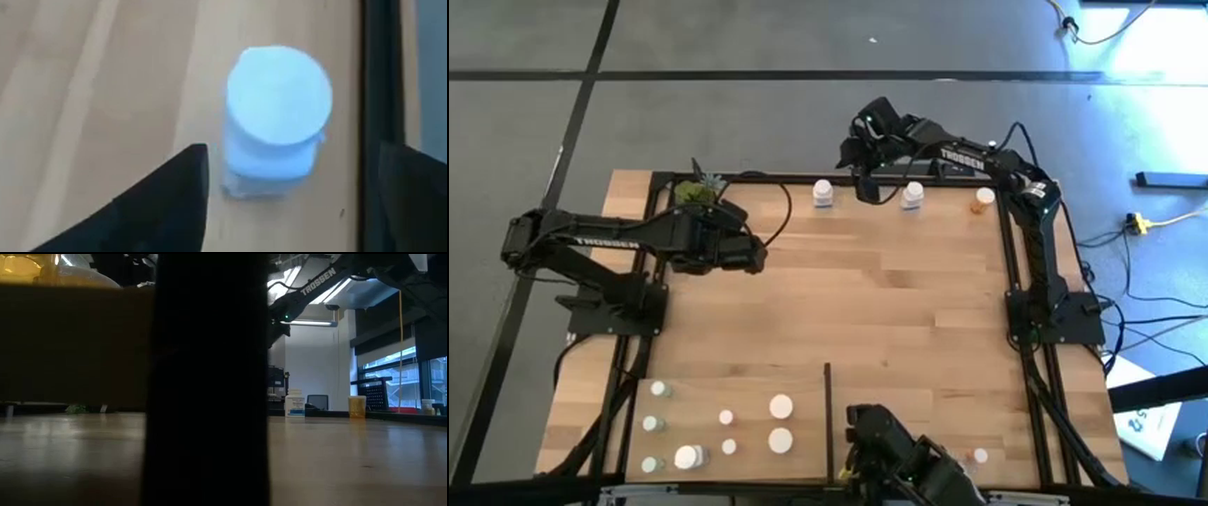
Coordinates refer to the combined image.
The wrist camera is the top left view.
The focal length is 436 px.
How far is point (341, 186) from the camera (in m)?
0.23
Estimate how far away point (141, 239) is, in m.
0.06
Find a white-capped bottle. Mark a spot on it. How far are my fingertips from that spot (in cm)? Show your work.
Where the fingertips would meet: at (303, 163), depth: about 10.9 cm
White-capped bottle: at (276, 123), depth: about 15.6 cm
Forward = object depth - fingertip depth = 15.6 - 10.9 = 4.7 cm
Right of the fingertips: about -0.5 cm
Down from the fingertips: about -0.6 cm
Total distance = sqrt(forward^2 + right^2 + down^2) = sqrt(4.7^2 + (-0.5)^2 + (-0.6)^2) = 4.8 cm
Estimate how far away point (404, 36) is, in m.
0.27
